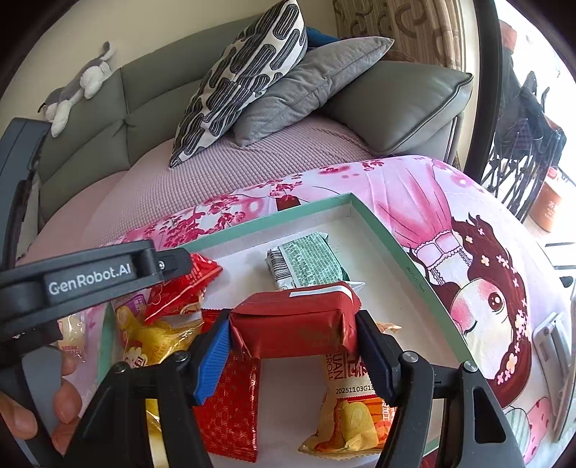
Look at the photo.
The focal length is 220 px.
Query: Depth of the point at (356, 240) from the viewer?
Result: 212 mm
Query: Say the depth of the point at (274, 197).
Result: 277 mm
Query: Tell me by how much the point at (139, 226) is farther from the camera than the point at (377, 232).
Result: 122 mm
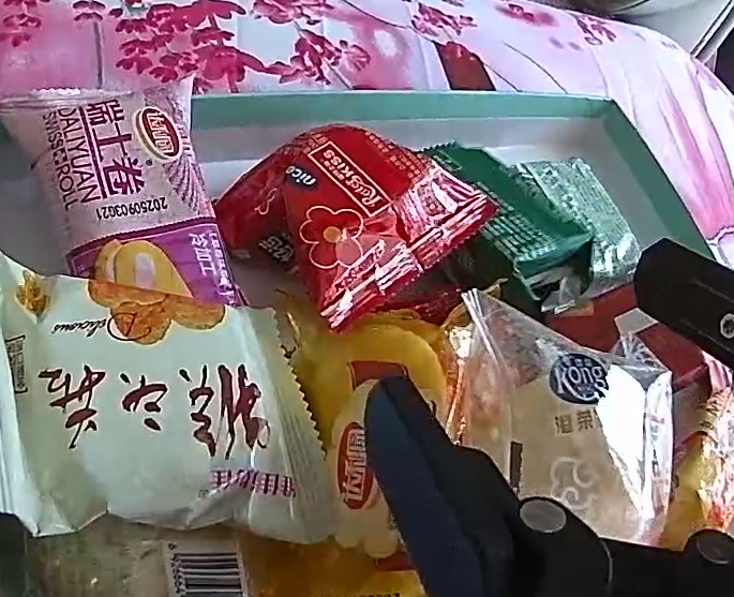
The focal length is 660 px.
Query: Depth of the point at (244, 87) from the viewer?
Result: 254 mm
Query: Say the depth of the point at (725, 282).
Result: 138 mm
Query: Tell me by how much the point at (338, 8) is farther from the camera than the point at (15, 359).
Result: 175 mm
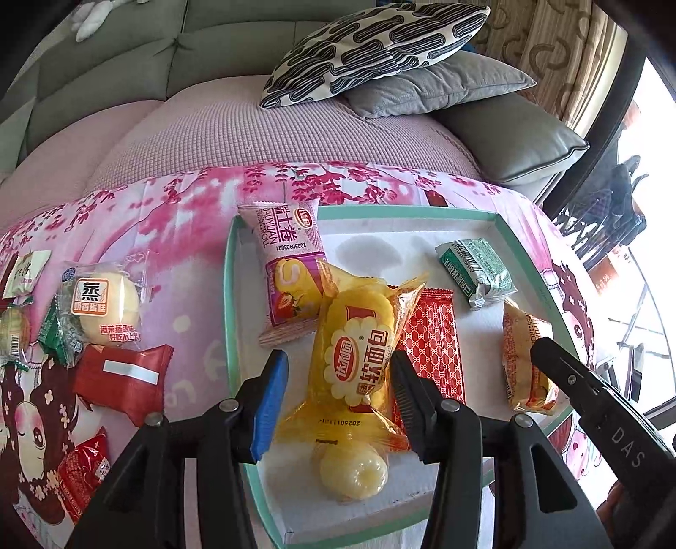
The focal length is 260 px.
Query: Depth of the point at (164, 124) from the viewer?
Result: 317 mm
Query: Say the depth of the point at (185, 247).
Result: 199 mm
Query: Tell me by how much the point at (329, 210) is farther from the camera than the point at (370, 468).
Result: 106 mm
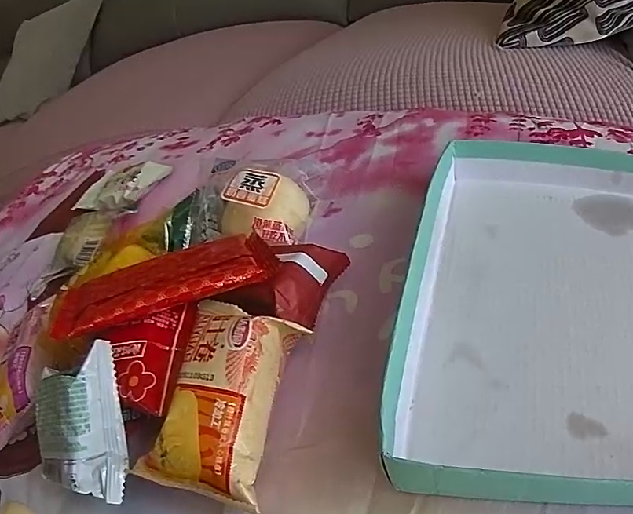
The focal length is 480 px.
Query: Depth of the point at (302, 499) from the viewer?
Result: 181 mm
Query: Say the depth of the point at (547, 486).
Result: 137 mm
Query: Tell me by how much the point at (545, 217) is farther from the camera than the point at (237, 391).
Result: 86 mm
